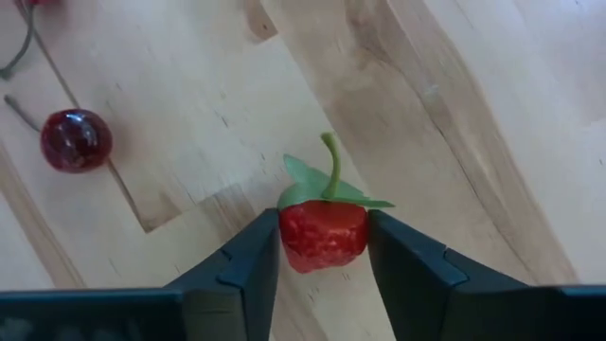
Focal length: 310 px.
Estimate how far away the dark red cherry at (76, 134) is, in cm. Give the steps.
Physical span ~ 2.3 cm
Endpoints: (76, 109), (76, 172)
Span in the image = 172 - 109 = 63 px
Distance = focal length * physical span / span in the image = 310 * 2.3 / 63 = 11.3 cm
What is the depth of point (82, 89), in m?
0.126
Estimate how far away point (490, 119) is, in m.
0.124
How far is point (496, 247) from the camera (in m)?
0.124
